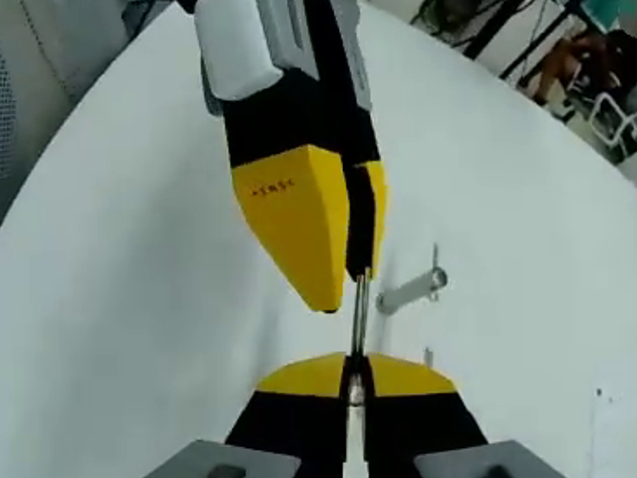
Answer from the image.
Need to know the nearer one: the spot at (x=366, y=37) or the spot at (x=629, y=149).
The nearer one is the spot at (x=366, y=37).

Using depth, how far is the spot at (x=113, y=179) from the spot at (x=485, y=90), in meters?
Just about 0.487 metres.

Depth to the spot at (x=485, y=90), please. Use meters.
The spot at (x=485, y=90) sits about 0.463 metres away.

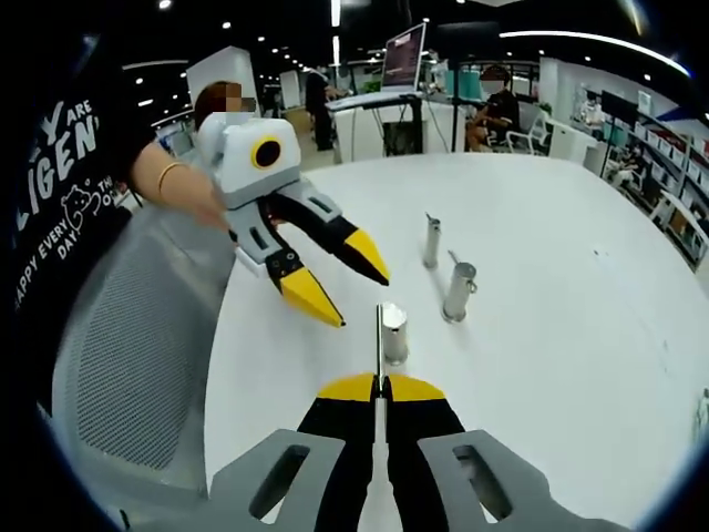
Need to know the nearer one: the spot at (x=256, y=262) or the spot at (x=472, y=96).
The nearer one is the spot at (x=256, y=262).

Using depth, how far is the spot at (x=192, y=391) from the spot at (x=307, y=152), in meters?
Just about 3.873 metres.

Depth to the spot at (x=219, y=366), please. Use meters.
The spot at (x=219, y=366) sits about 0.198 metres away.

